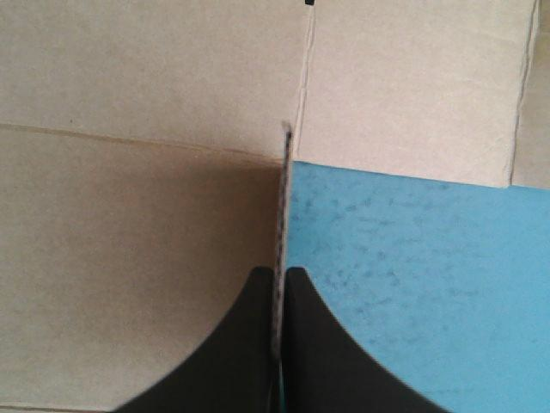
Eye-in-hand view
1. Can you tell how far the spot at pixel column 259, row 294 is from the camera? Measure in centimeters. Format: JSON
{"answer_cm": 10.0}
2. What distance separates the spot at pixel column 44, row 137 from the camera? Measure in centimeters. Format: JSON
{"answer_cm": 15.7}
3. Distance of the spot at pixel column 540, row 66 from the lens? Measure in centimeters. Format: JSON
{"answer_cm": 19.7}
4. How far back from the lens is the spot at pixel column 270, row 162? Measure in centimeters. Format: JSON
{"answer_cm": 17.5}
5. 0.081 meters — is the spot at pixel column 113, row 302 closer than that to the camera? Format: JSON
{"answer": false}
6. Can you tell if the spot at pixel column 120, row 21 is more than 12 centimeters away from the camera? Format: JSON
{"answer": true}
